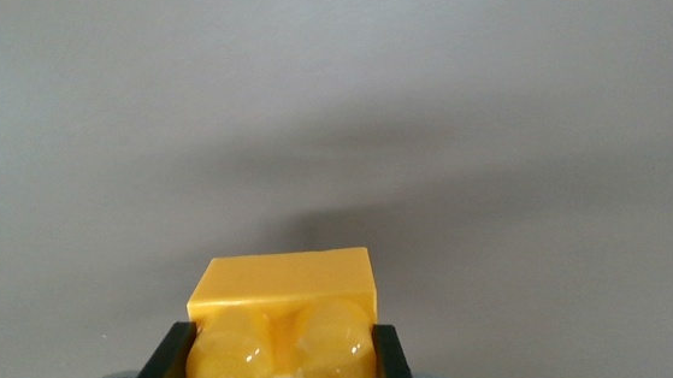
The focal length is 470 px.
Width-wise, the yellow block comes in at 56 mm.
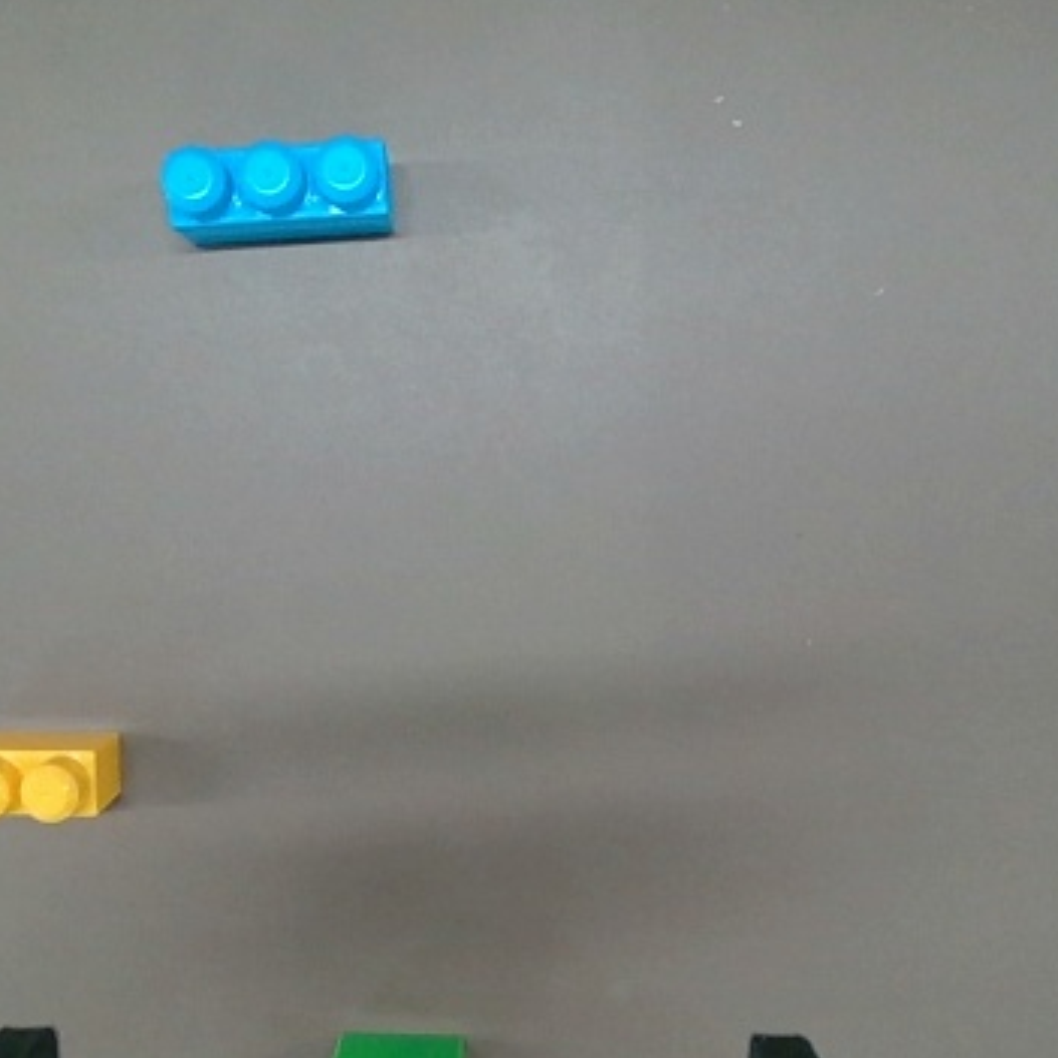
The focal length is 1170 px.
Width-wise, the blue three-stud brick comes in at 42 mm.
